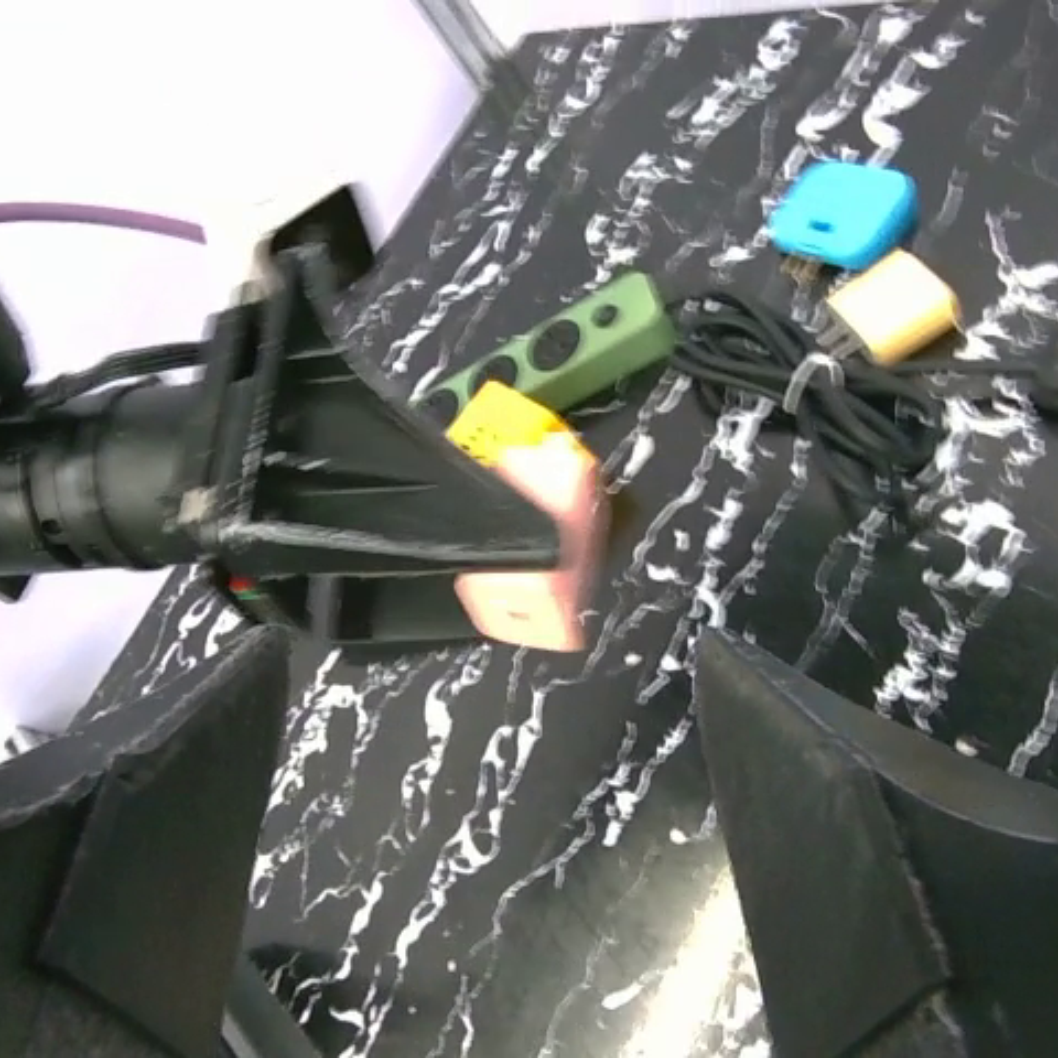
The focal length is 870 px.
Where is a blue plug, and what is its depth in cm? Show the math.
Pixel: (845, 214)
Edges: (785, 196), (908, 231)
Span in pixels = sqrt((908 - 785)^2 + (231 - 196)^2) = 128 px
Actual span ≈ 7.1 cm
Distance from the camera = focal length * actual span / span in pixels = 870 * 7.1 / 128 = 48.3 cm
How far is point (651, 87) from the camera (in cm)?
63.1
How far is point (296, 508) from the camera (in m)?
0.227
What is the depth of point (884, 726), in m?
0.098
